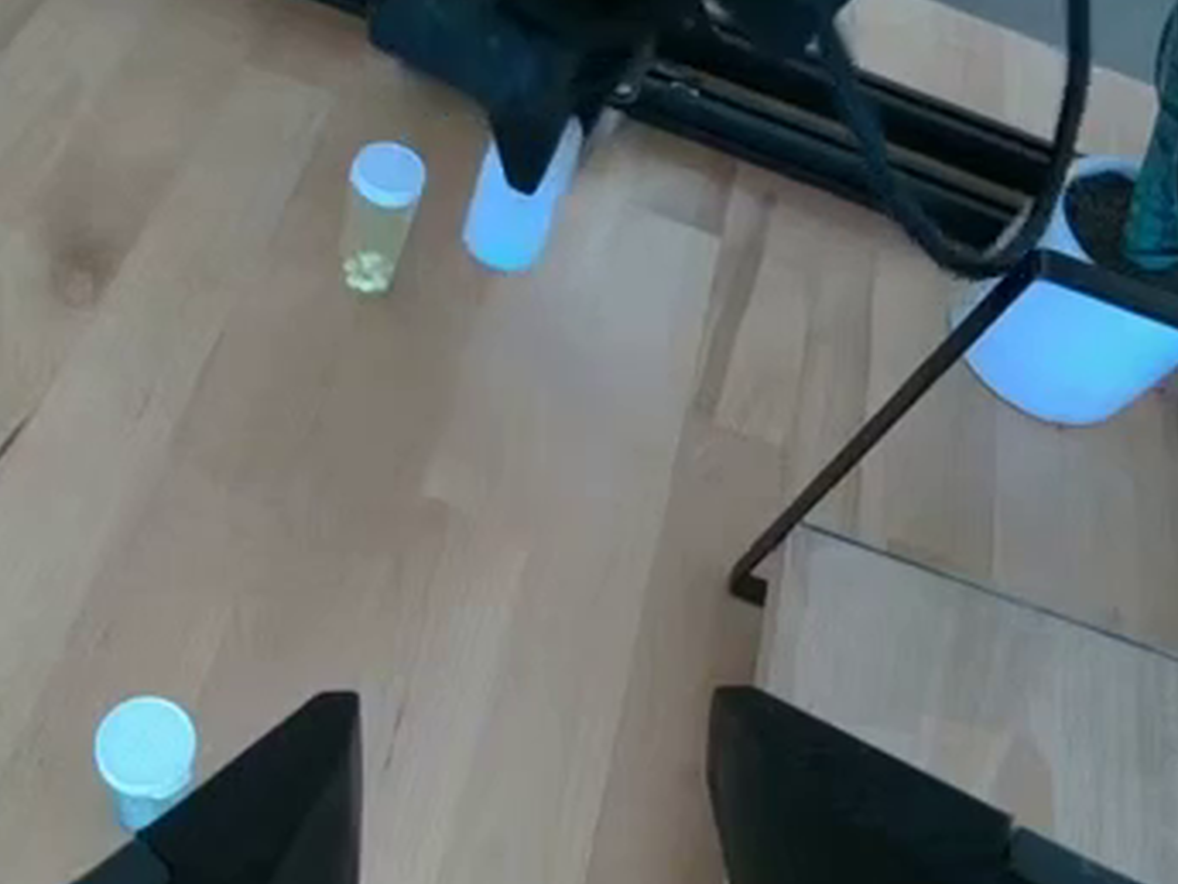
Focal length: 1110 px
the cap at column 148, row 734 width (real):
3 cm.
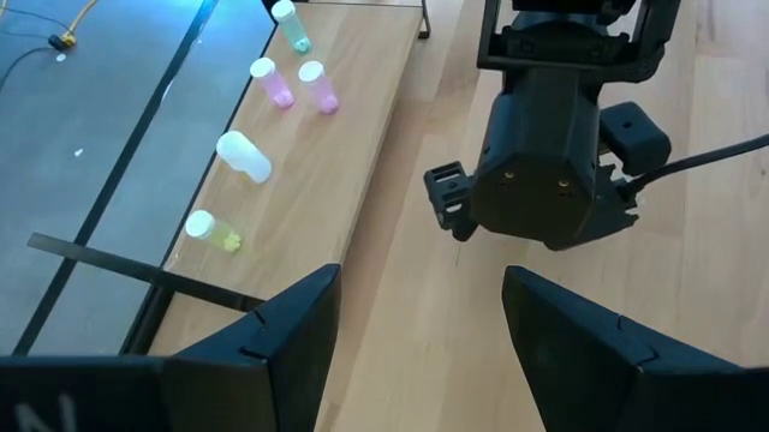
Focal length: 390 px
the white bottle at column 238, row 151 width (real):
3 cm.
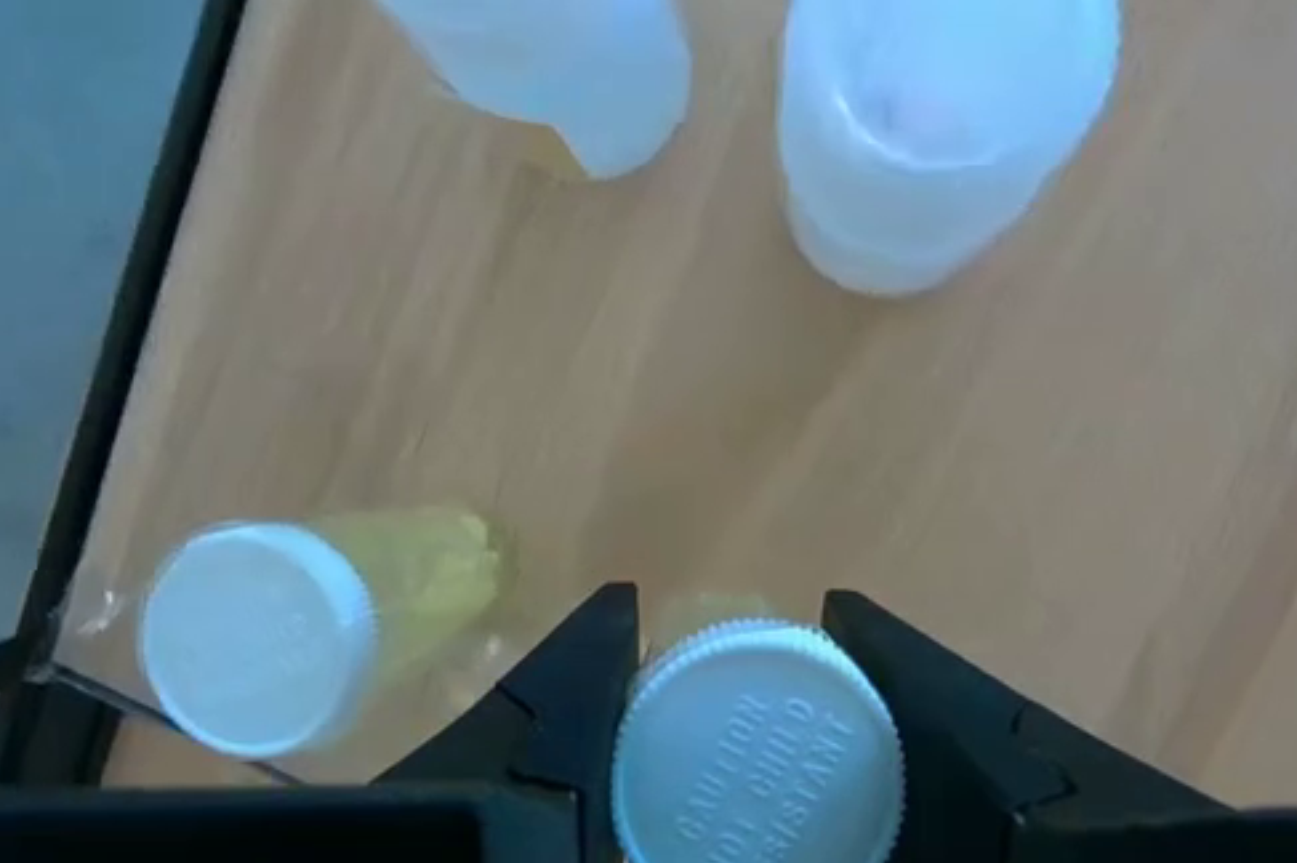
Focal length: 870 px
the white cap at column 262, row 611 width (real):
3 cm.
